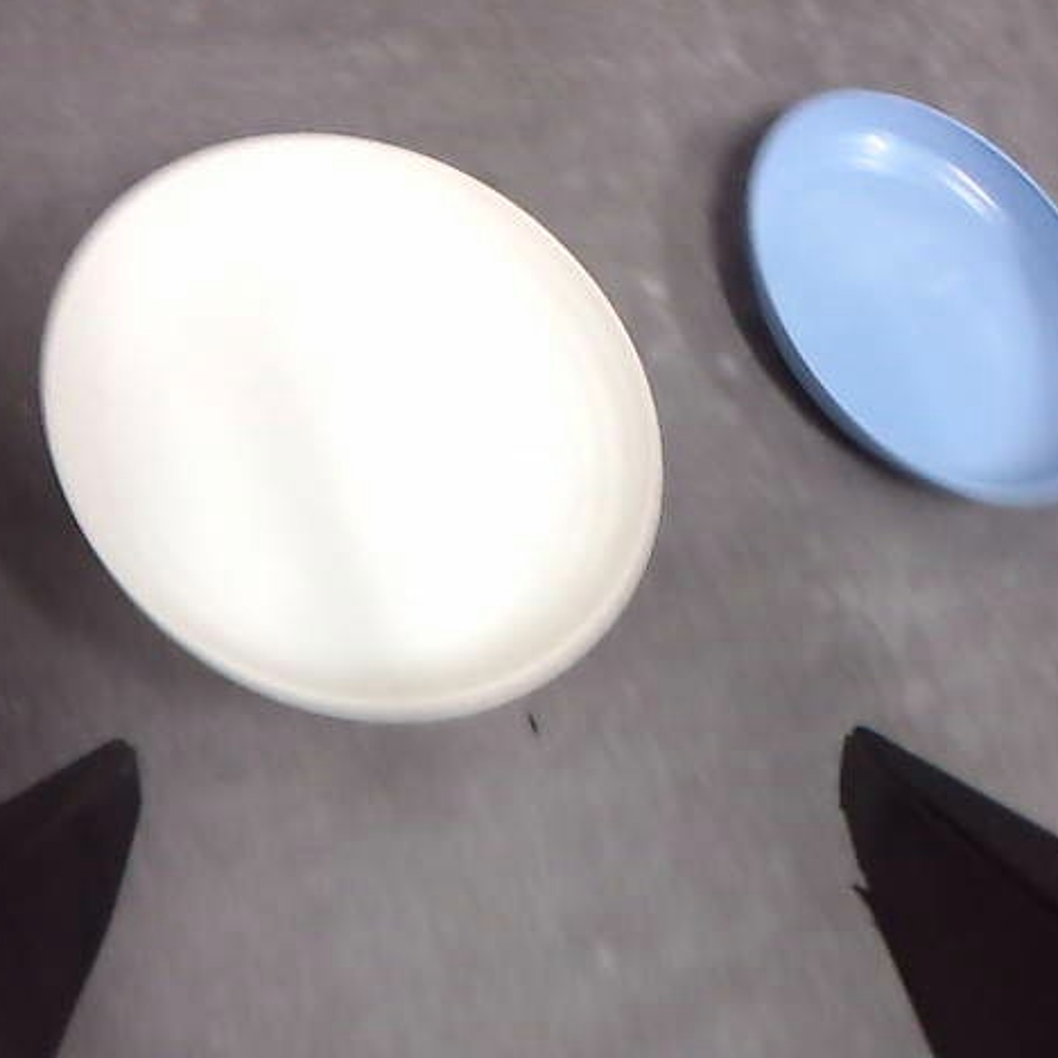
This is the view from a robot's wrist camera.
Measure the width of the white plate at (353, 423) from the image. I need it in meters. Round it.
About 0.20 meters

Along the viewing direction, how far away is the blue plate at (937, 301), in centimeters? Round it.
About 48 centimeters

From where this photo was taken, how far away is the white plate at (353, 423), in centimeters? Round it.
About 35 centimeters

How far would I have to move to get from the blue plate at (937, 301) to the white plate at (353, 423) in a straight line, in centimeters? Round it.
About 30 centimeters

